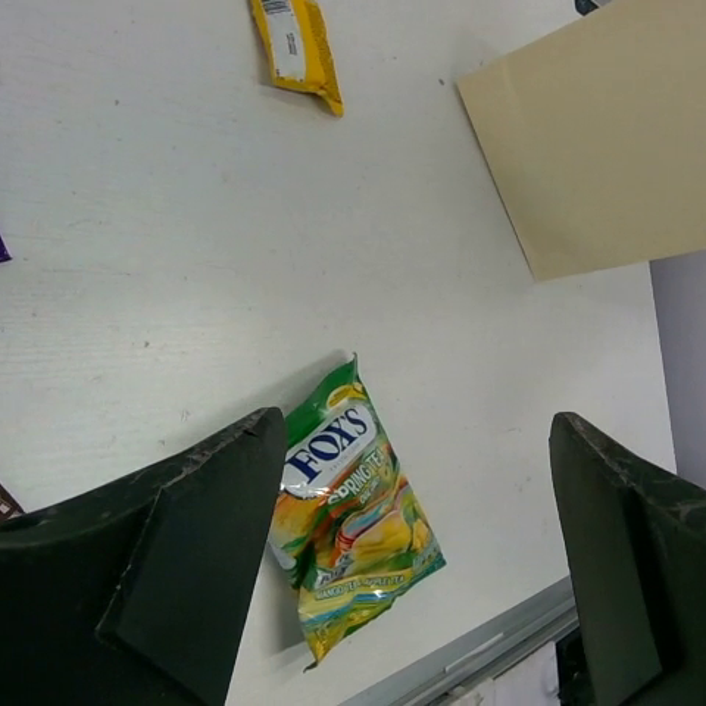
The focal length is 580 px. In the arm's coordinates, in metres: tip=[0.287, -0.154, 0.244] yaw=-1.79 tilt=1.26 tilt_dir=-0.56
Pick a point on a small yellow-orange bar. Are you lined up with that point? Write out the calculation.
Small yellow-orange bar: at (297, 44)
Going straight down, the gripper lands at: (117, 457)
Gap right in the image ≈ 0.067 m
Gap up in the image ≈ 0.277 m
Image right, in the arm's axes = (cos(yaw), sin(yaw)) = (cos(-1.79), sin(-1.79)) = (-0.217, -0.976)
Image up, in the arm's axes = (-sin(yaw), cos(yaw)) = (0.976, -0.217)
Move = gap right × image right + gap up × image up = 0.067 × (-0.217, -0.976) + 0.277 × (0.976, -0.217) = (0.256, -0.126) m
New position = tip + move = (0.287, -0.154) + (0.256, -0.126) = (0.543, -0.280) m
Distance to move = √(0.256² + (-0.126)²) = 0.285 m
Lined up (within 0.02 m)? 0.285 ≥ 0.02, so no
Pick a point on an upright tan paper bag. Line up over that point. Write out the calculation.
Upright tan paper bag: at (661, 140)
Going straight down, the gripper lands at: (117, 457)
Gap right in the image ≈ 0.297 m
Gap up in the image ≈ 0.245 m
Image right, in the arm's axes = (cos(yaw), sin(yaw)) = (cos(-1.79), sin(-1.79)) = (-0.217, -0.976)
Image up, in the arm's axes = (-sin(yaw), cos(yaw)) = (0.976, -0.217)
Move = gap right × image right + gap up × image up = 0.297 × (-0.217, -0.976) + 0.245 × (0.976, -0.217) = (0.175, -0.343) m
New position = tip + move = (0.287, -0.154) + (0.175, -0.343) = (0.462, -0.497) m
Distance to move = √(0.175² + (-0.343)²) = 0.385 m
Lined up before moving (within 0.02 m)? 0.385 ≥ 0.02, so no
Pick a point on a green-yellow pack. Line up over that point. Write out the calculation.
Green-yellow pack: at (344, 522)
Going straight down, the gripper lands at: (117, 457)
Gap right in the image ≈ 0.113 m
Gap up in the image ≈ -0.035 m
Image right, in the arm's axes = (cos(yaw), sin(yaw)) = (cos(-1.79), sin(-1.79)) = (-0.217, -0.976)
Image up, in the arm's axes = (-sin(yaw), cos(yaw)) = (0.976, -0.217)
Move = gap right × image right + gap up × image up = 0.113 × (-0.217, -0.976) + (-0.035) × (0.976, -0.217) = (-0.059, -0.103) m
New position = tip + move = (0.287, -0.154) + (-0.059, -0.103) = (0.228, -0.257) m
Distance to move = √((-0.059)² + (-0.103)²) = 0.119 m
Lined up before moving (within 0.02 m)? 0.119 ≥ 0.02, so no
